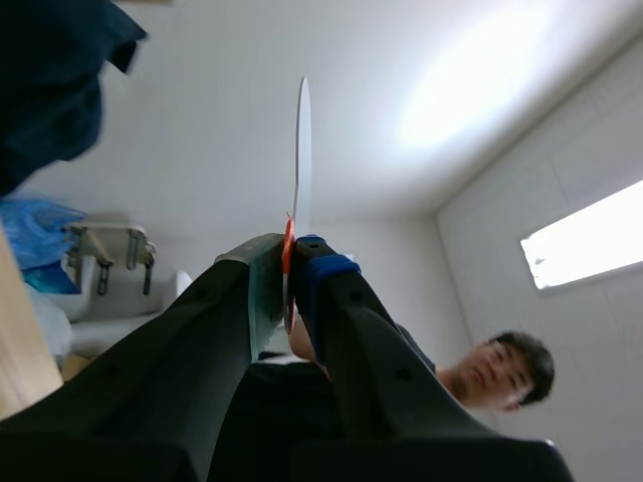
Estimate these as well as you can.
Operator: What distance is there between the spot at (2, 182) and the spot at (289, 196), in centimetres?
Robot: 168 centimeters
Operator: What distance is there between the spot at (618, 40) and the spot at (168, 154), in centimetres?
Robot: 173 centimeters
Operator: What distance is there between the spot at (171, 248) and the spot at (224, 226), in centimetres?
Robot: 42 centimeters
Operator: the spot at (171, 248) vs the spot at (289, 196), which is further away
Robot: the spot at (171, 248)
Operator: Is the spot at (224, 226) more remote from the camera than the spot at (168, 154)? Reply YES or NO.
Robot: YES
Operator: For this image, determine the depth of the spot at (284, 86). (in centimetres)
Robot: 134 centimeters
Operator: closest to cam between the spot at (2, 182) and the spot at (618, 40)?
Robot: the spot at (2, 182)
